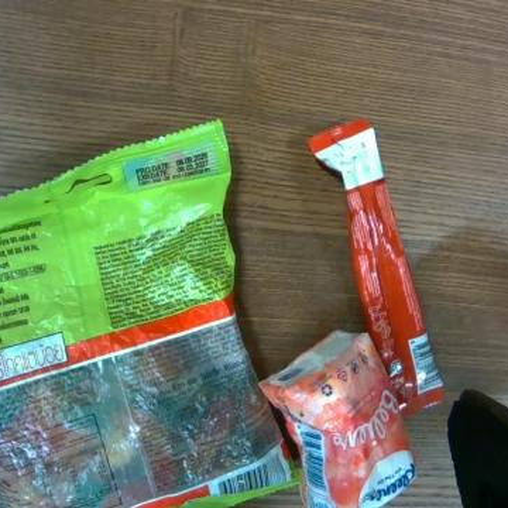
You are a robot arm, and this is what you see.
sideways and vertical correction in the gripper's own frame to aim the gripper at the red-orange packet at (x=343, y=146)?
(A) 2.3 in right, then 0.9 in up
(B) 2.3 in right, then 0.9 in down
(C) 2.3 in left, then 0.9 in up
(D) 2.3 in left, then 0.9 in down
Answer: (A)
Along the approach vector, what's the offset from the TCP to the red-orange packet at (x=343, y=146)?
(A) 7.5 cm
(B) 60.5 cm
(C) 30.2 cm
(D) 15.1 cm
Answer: (D)
